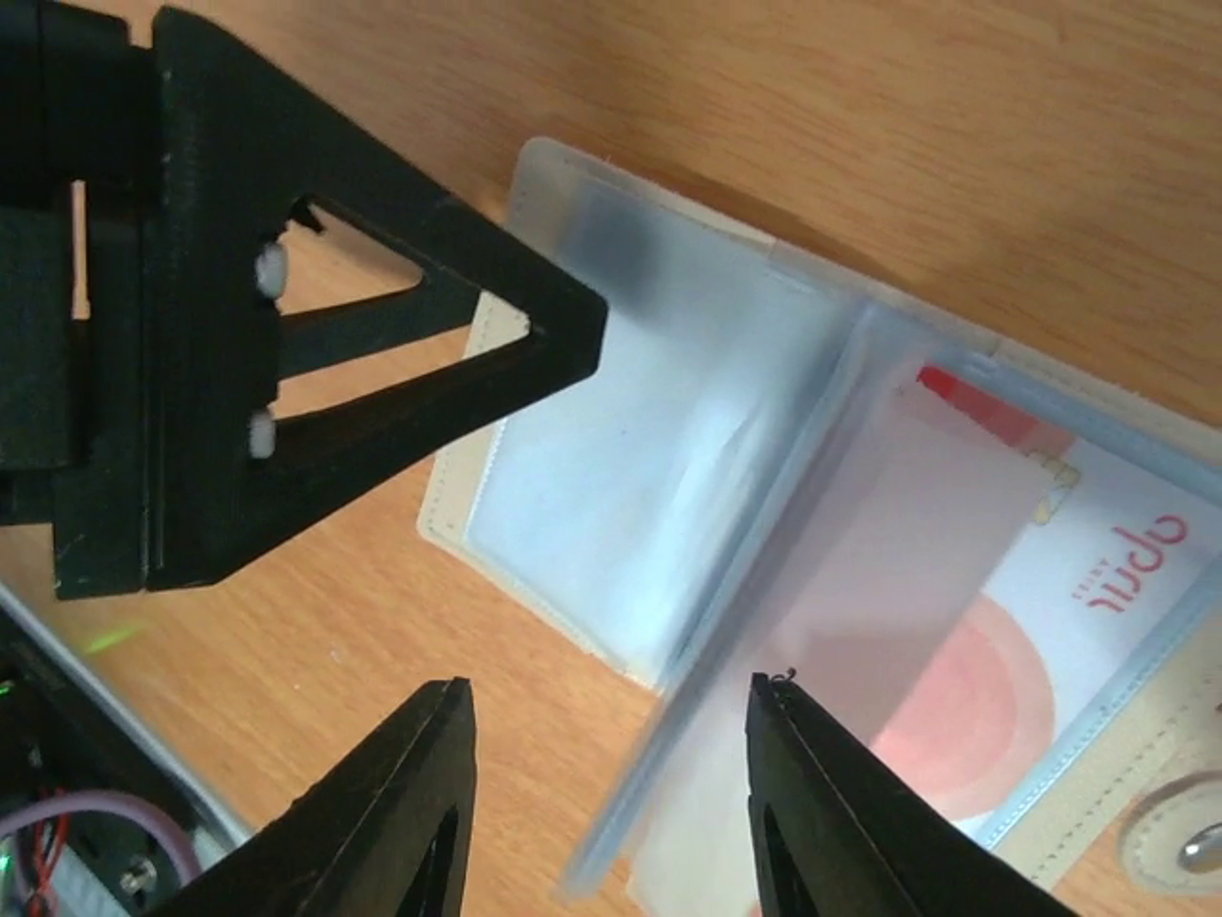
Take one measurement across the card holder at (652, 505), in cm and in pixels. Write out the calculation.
True size ~ 16.4 cm
Edge pixels: (437, 461), (1156, 774)
Apparent size = sqrt((1156 - 437)**2 + (774 - 461)**2) = 784 px
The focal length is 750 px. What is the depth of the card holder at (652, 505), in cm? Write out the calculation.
Distance from the camera = focal length * true size / apparent size = 750 * 16.4 / 784 = 15.7 cm
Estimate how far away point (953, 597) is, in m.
0.14
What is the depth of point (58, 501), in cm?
8.1
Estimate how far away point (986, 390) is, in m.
0.13
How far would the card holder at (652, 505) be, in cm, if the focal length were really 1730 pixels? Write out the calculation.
Distance from the camera = focal length * true size / apparent size = 1730 * 16.4 / 784 = 36.2 cm
